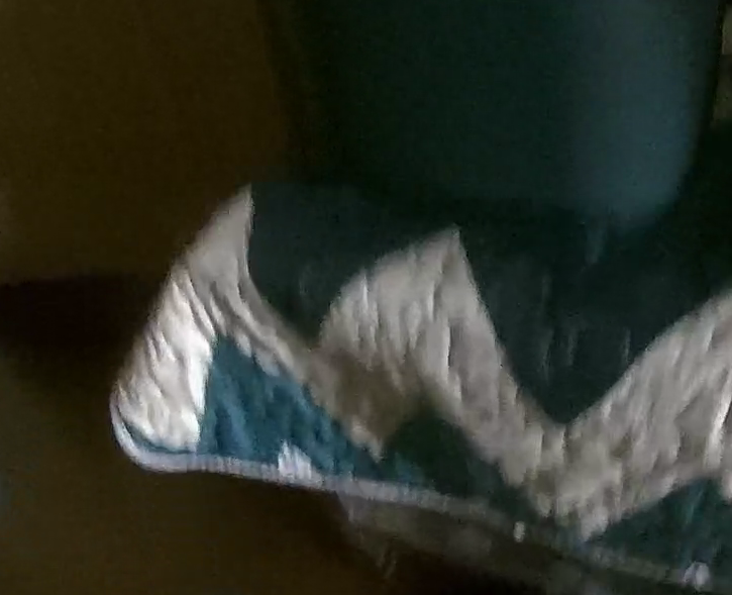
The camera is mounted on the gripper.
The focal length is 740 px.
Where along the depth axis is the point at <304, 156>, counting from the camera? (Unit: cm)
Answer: Approximately 47.6 cm.
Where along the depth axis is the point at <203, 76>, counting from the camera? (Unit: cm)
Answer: Approximately 84.9 cm.
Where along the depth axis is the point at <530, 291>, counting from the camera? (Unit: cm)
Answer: Approximately 32.8 cm.
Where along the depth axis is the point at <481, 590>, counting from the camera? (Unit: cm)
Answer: Approximately 60.5 cm.
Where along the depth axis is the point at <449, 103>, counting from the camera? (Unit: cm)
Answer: Approximately 33.5 cm.
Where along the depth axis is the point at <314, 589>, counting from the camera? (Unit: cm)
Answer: Approximately 65.1 cm.
